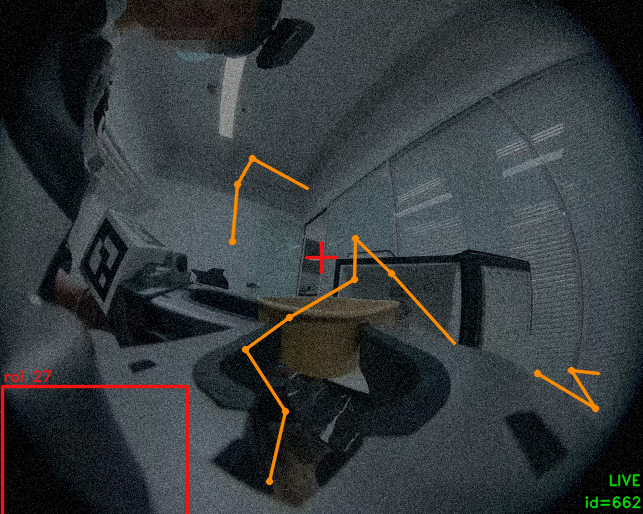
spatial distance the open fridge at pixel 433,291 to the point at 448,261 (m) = 0.22
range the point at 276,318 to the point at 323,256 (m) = 1.99
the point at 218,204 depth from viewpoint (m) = 2.23
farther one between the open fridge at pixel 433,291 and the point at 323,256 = point at 323,256
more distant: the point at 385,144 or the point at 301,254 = point at 301,254
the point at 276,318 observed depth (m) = 0.10
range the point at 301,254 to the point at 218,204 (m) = 1.73
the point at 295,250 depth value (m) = 2.80
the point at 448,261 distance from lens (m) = 0.36
